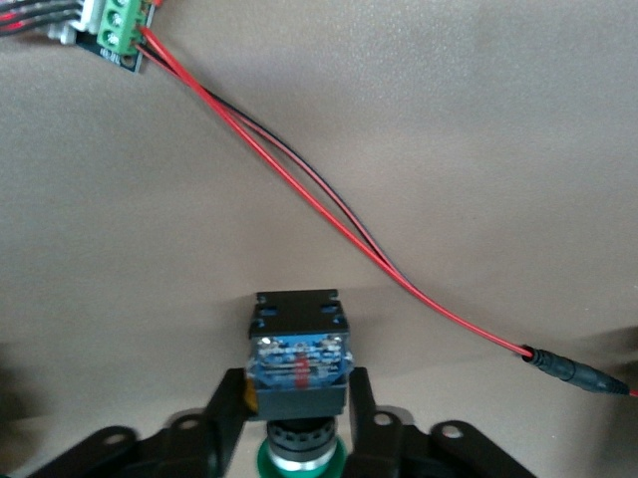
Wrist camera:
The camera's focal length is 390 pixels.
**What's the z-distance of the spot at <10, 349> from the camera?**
151 millimetres

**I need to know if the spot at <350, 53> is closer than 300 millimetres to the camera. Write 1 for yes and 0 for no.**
1

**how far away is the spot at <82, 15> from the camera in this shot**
99 millimetres

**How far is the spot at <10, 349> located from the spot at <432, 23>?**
195 millimetres

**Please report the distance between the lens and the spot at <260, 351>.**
132 millimetres

